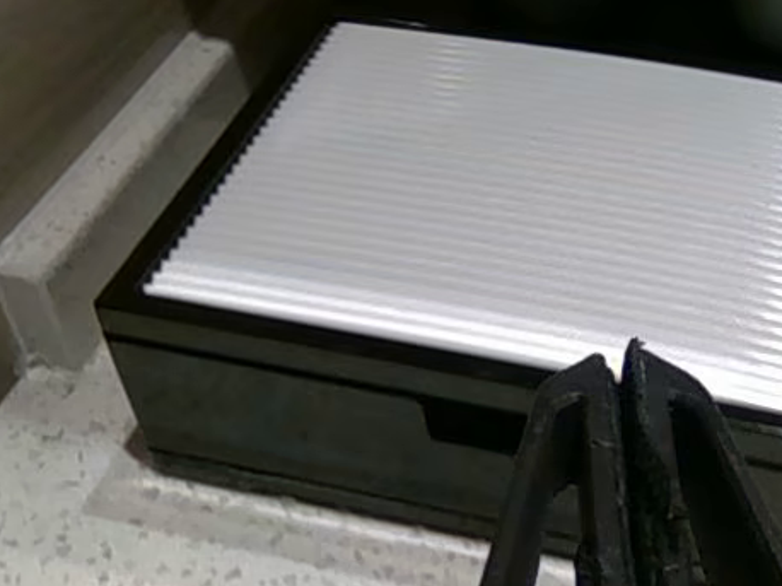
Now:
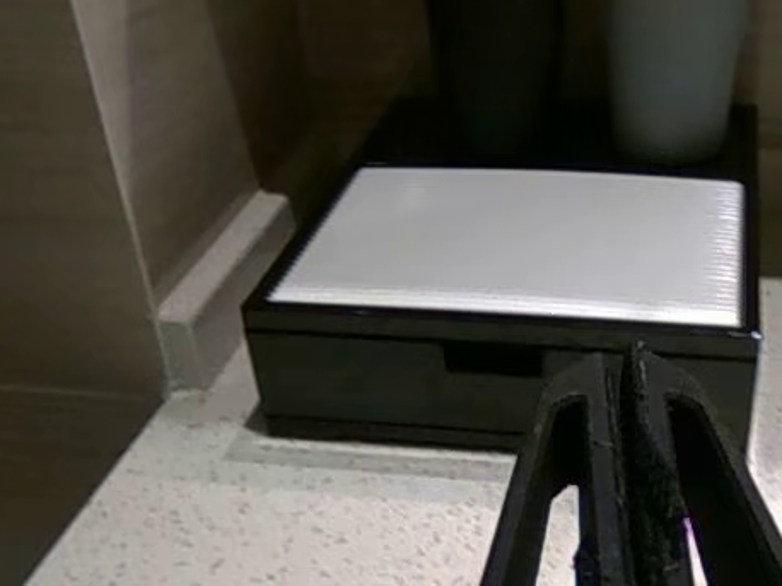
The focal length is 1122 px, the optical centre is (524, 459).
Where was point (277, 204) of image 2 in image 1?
[216, 56]
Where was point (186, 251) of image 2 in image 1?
[45, 156]
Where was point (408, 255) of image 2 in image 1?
[387, 211]
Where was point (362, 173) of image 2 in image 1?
[337, 35]
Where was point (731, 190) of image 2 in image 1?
out of view
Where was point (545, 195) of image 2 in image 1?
[618, 105]
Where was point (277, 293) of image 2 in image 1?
[161, 277]
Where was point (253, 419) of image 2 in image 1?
[133, 444]
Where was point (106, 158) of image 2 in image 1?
out of view
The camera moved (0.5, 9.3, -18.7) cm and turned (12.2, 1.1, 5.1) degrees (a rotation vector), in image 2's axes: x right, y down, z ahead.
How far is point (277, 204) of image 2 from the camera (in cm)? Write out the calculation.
Same point in image 1: (216, 56)
Lens distortion: small
With the camera's turn undone = (216, 56) rotated by (-12.2, -1.1, -5.1) degrees = (185, 336)
Parallax in y = 336 - 204 = 132 px
Pixels from centre = 336 - 459 = -123 px
Depth = (focal length * move down - pixels from centre * move ahead) / parallax = (1122 * 9.3 - (-123) * (-18.7)) / 132 = (10434.6 - 2300.1) / 132 = 8134.5 / 132 = 61.6 cm
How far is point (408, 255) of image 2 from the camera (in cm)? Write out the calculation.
Same point in image 1: (387, 211)
Lens distortion: small
With the camera's turn undone = (387, 211) rotated by (-12.2, -1.1, -5.1) degrees = (358, 467)
Parallax in y = 467 - 255 = 212 px
Pixels from centre = 467 - 459 = 8 px
Depth = (focal length * move down - pixels from centre * move ahead) / parallax = (1122 * 9.3 - 8 * (-18.7)) / 212 = (10434.6 - (-149.6)) / 212 = 10584.2 / 212 = 49.9 cm
